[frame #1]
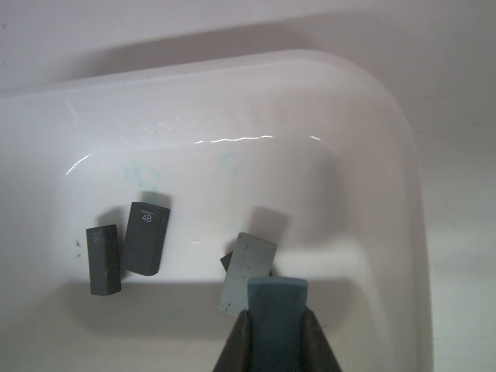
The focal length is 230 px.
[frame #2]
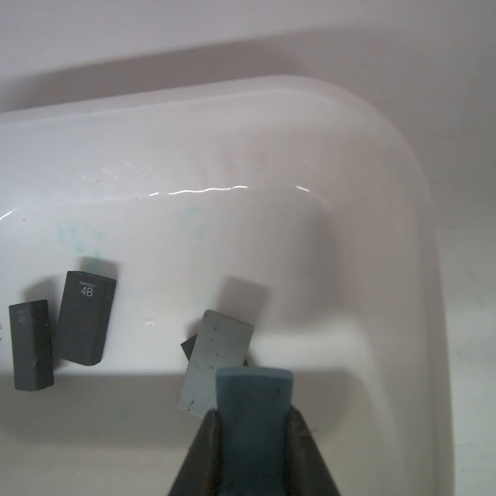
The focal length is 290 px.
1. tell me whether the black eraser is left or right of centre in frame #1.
Left
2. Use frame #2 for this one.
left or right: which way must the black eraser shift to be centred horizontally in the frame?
Right
